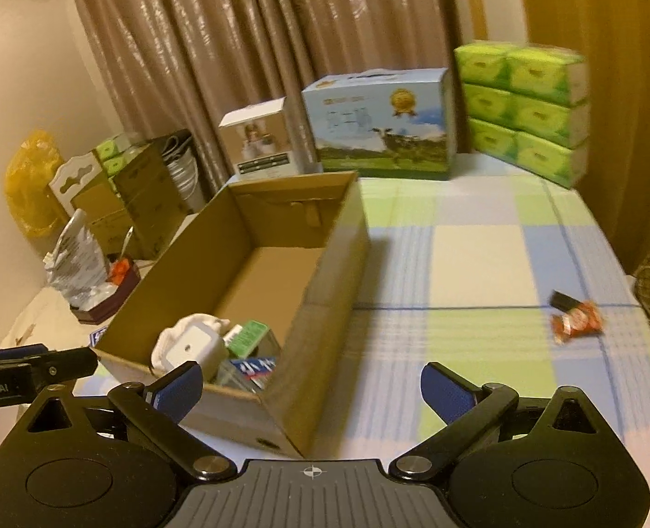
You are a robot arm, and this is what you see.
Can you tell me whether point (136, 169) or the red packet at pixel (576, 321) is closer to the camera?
The red packet at pixel (576, 321).
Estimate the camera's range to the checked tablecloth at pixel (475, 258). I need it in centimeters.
46.2cm.
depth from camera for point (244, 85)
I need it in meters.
1.481m.
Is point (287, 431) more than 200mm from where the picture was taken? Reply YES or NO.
YES.
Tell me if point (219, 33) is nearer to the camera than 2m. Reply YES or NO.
YES.
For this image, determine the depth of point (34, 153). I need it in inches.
43.3in.
